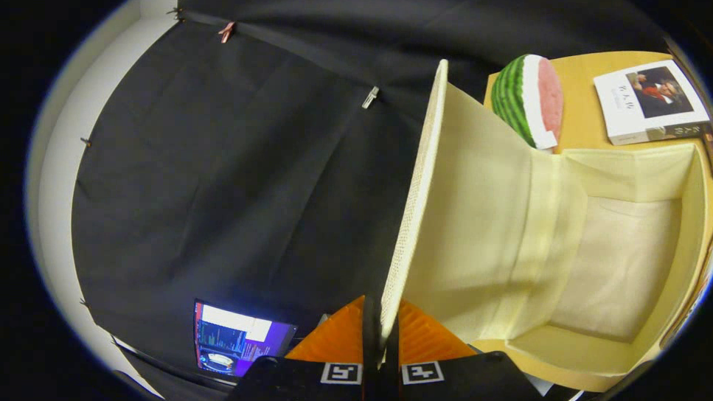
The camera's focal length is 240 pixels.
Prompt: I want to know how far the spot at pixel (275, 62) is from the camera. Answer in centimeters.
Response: About 72.9 cm.

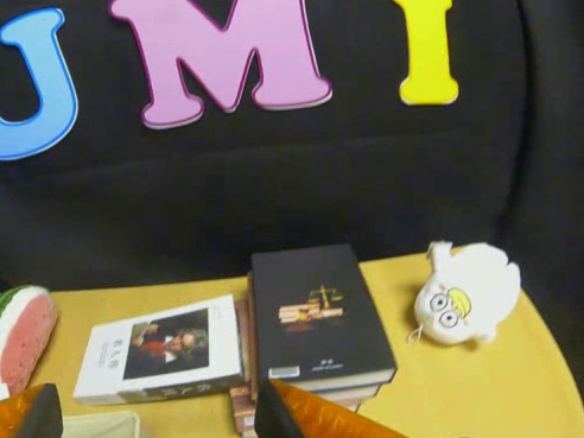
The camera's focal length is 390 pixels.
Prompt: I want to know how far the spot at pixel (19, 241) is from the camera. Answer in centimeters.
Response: About 74.7 cm.

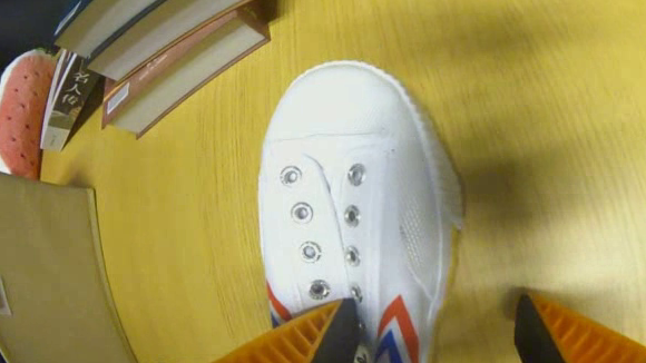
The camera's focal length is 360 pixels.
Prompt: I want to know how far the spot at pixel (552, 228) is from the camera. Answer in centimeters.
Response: About 13.8 cm.

